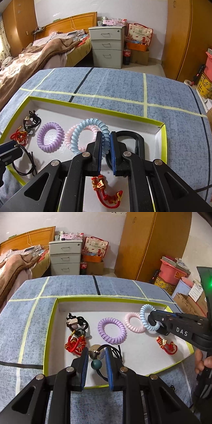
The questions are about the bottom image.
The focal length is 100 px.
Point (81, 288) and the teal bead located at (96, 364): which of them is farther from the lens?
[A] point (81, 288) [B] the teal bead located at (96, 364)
[A] point (81, 288)
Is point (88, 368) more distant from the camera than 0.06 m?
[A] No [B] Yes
[B] Yes
